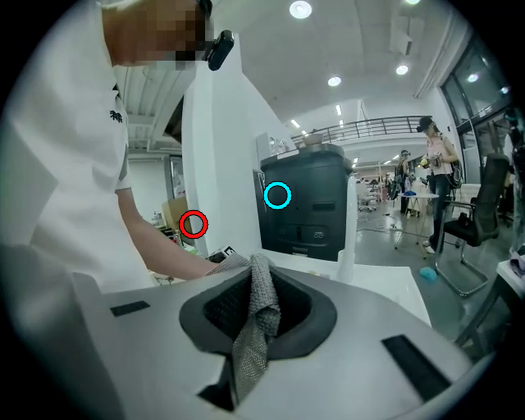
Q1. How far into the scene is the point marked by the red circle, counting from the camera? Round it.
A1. 129 centimetres

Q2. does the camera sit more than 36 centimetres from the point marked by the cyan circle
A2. yes

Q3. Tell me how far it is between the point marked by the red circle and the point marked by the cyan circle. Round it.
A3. 104 centimetres

